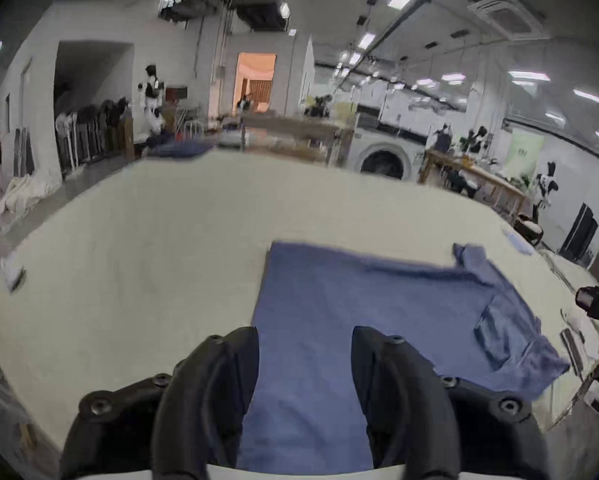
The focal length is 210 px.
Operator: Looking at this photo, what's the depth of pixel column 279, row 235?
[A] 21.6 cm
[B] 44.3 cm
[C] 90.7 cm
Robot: B
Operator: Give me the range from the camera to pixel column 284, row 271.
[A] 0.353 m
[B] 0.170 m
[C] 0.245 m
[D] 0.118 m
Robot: A
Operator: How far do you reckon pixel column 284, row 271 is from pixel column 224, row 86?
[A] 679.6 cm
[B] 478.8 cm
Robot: A
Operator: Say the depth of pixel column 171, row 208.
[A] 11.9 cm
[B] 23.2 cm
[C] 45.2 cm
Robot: C
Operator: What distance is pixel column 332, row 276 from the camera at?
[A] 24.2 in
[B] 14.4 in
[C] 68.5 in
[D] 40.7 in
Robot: B
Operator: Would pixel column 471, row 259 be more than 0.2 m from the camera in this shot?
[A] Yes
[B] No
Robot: A
